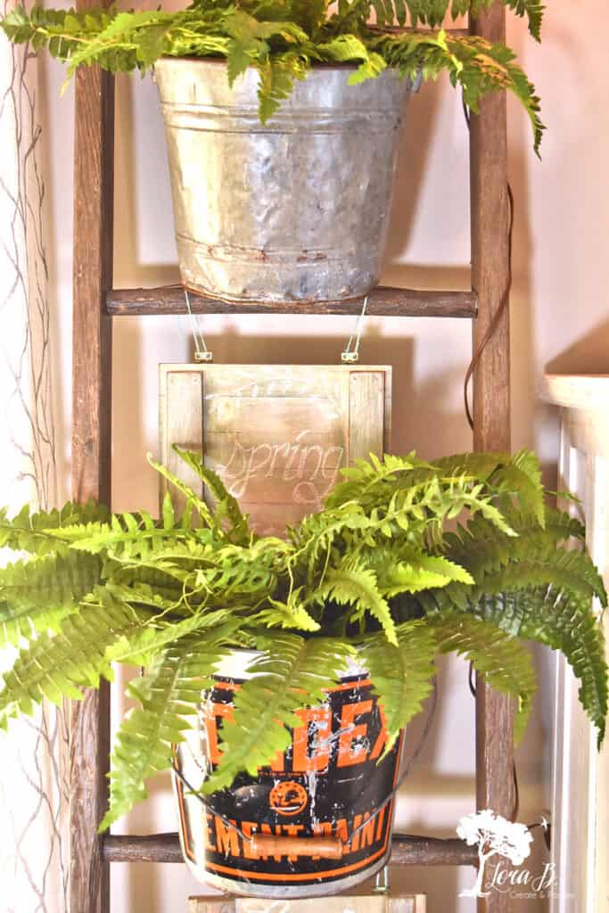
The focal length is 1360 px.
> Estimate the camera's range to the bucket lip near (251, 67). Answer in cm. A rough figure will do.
151 centimeters
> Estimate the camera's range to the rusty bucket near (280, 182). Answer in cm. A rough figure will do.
158 centimeters
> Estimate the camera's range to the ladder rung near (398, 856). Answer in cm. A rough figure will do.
182 centimeters
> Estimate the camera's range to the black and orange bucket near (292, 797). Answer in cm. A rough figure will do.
149 centimeters
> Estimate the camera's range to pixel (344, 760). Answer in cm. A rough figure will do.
149 centimeters
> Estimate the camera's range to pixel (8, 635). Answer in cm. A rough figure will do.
147 centimeters
